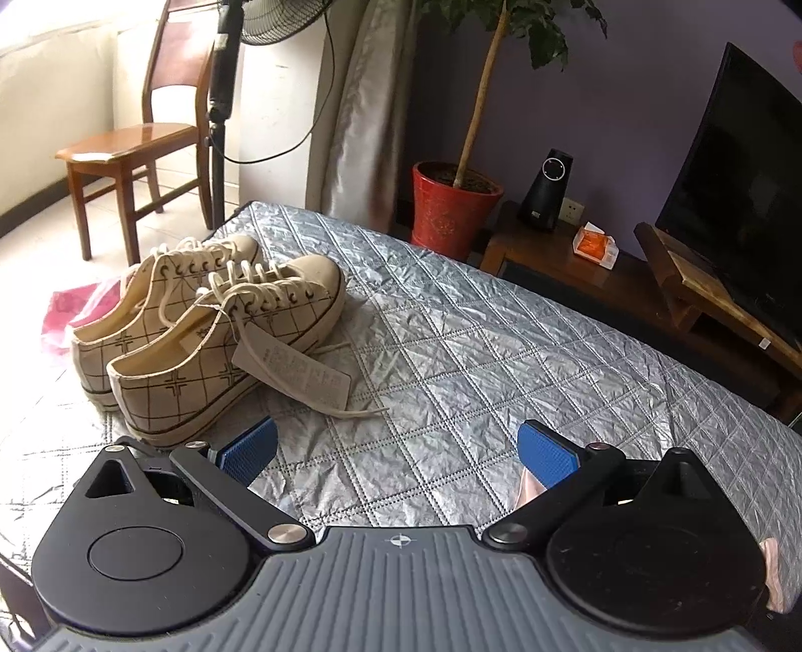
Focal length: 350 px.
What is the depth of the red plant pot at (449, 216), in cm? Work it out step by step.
Actual size ~ 18.0 cm
Edges: (414, 197), (484, 223)
Size in pixels = sqrt((484 - 414)**2 + (223 - 197)**2) = 75 px
Depth = focal length * actual size / size in pixels = 350 * 18.0 / 75 = 84.0 cm
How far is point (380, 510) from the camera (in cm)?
23.7
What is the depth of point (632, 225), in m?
0.870
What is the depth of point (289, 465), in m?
0.247
